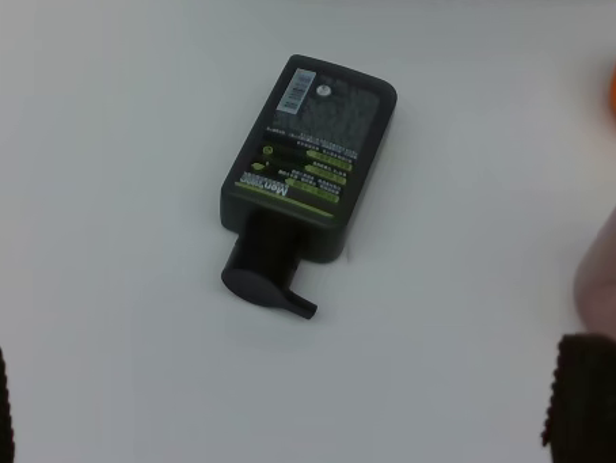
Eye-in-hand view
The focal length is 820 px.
Q1. 0.13 meters forward along the gripper axis — would that still leave it short of the pump bottle? (yes/no)
A1. yes

Q2. Does the pump bottle lie on the left-hand or right-hand side of the gripper?
A2. right

